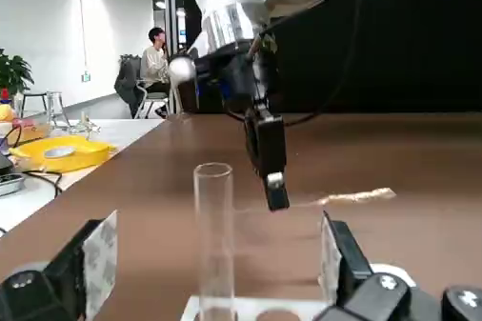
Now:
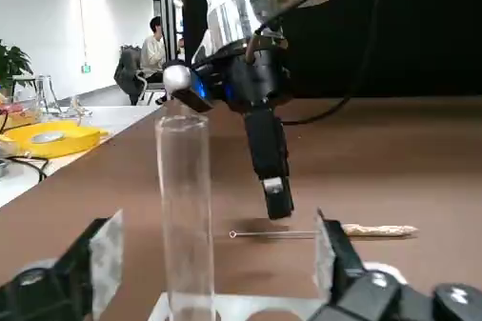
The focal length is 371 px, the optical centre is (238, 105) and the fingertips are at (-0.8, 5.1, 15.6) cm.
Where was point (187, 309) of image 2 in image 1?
[214, 308]
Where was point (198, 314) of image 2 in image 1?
[222, 313]
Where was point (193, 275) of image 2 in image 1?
[221, 279]
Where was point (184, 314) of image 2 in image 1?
[212, 312]
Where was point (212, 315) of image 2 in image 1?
[232, 315]
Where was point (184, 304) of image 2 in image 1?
[212, 303]
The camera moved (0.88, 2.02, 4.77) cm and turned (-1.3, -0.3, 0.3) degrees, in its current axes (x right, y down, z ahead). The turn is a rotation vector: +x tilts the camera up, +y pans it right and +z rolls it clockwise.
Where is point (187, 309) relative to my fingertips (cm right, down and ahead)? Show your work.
Same point in image 1: (214, 308)
Lens distortion: small
With the camera's turn undone = (214, 308) rotated by (1.3, 0.3, -0.3) degrees = (217, 297)
Disparity in x = 217 - 187 = 30 px
Pixels from centre = 217 - 238 = -21 px
Depth = (focal length * move right - pixels from centre * move ahead) / disparity = (371 * 0.88 - (-21) * 4.77) / 30 = (326.48 - (-100.17)) / 30 = 426.65 / 30 = 14.2 cm
Right of the camera = (x - centre x) * depth / focal length = (187 - 238) * 14.2 / 371 = -2.0 cm
Down from the camera = (y - centre y) * depth / focal length = (309 - 105) * 14.2 / 371 = 7.8 cm
Offset = (right, down, depth) - fingertips = (-2.0, 7.8, 14.2) - (-0.8, 5.1, 15.6) = (-1.2, 2.7, -1.4) cm
Would the fingertips close on that exact spot? no
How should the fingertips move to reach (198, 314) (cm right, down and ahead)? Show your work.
Same point in image 1: (222, 313)
Lens distortion: small
With the camera's turn undone = (222, 313) rotated by (1.3, 0.3, -0.3) degrees = (225, 302)
Disparity in x = 225 - 198 = 27 px
Pixels from centre = 225 - 238 = -13 px
Depth = (focal length * move right - pixels from centre * move ahead) / disparity = (371 * 0.88 - (-13) * 4.77) / 27 = (326.48 - (-62.01)) / 27 = 388.49 / 27 = 14.4 cm
Right of the camera = (x - centre x) * depth / focal length = (198 - 238) * 14.4 / 371 = -1.6 cm
Down from the camera = (y - centre y) * depth / focal length = (314 - 105) * 14.4 / 371 = 8.1 cm
Offset = (right, down, depth) - fingertips = (-1.6, 8.1, 14.4) - (-0.8, 5.1, 15.6) = (-0.8, 3.0, -1.2) cm
Would the fingertips close on that exact spot? no
